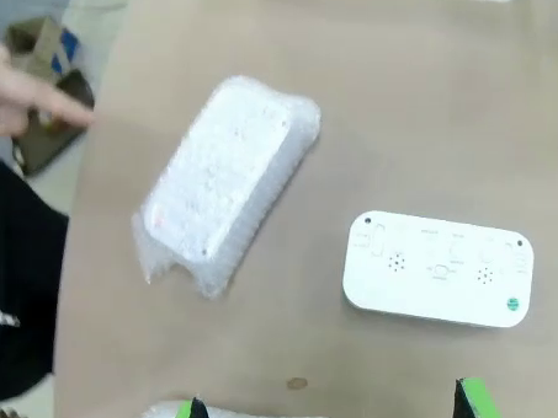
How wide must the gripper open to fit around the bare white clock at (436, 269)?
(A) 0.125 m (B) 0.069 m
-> B
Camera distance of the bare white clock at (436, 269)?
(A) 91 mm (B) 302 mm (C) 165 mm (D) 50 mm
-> B
